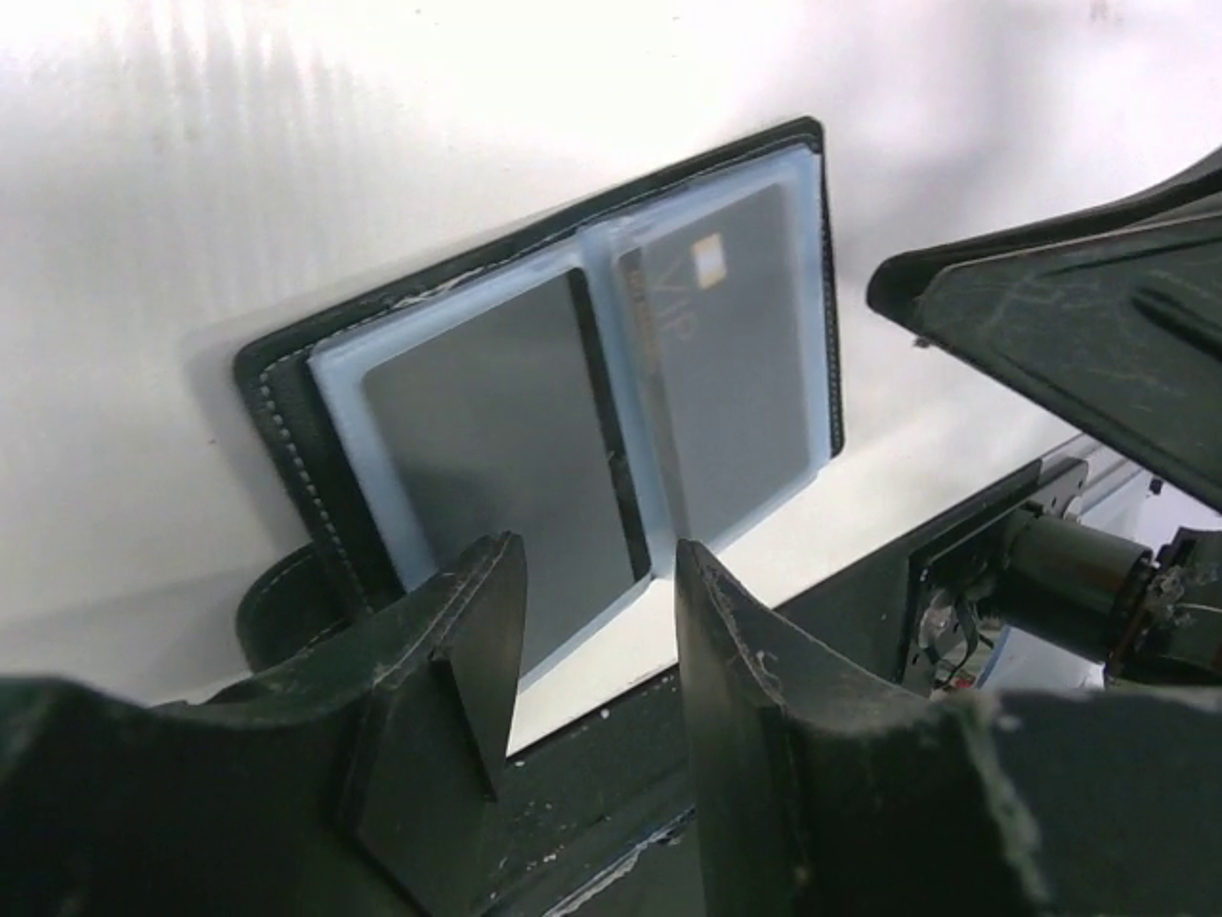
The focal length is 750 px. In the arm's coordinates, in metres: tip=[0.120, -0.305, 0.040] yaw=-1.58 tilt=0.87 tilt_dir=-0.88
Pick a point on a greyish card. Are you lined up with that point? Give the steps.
Greyish card: pixel (736, 373)
Going straight down, the gripper lands at: (526, 508)
Error right in the image ~ 0.065 m
Error up in the image ~ 0.021 m
Image right, in the arm's axes = (cos(yaw), sin(yaw)) = (cos(-1.58), sin(-1.58)) = (-0.009, -1.000)
Image up, in the arm's axes = (-sin(yaw), cos(yaw)) = (1.000, -0.009)
Move = error right * image right + error up * image up = 0.065 * (-0.009, -1.000) + 0.021 * (1.000, -0.009) = (0.020, -0.065) m
Target = tip + move = (0.120, -0.305) + (0.020, -0.065) = (0.140, -0.370) m
Distance to move = sqrt(0.020**2 + (-0.065)**2) = 0.068 m
Lined up (within 0.02 m)? 0.068 >= 0.02, so no
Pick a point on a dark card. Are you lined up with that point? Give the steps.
Dark card: pixel (489, 430)
Going straight down, the gripper lands at: (526, 508)
Error right in the image ~ -0.008 m
Error up in the image ~ 0.019 m
Image right, in the arm's axes = (cos(yaw), sin(yaw)) = (cos(-1.58), sin(-1.58)) = (-0.009, -1.000)
Image up, in the arm's axes = (-sin(yaw), cos(yaw)) = (1.000, -0.009)
Move = error right * image right + error up * image up = -0.008 * (-0.009, -1.000) + 0.019 * (1.000, -0.009) = (0.019, 0.008) m
Target = tip + move = (0.120, -0.305) + (0.019, 0.008) = (0.139, -0.297) m
Distance to move = sqrt(0.019**2 + 0.008**2) = 0.021 m
Lined up (within 0.02 m)? 0.021 >= 0.02, so no
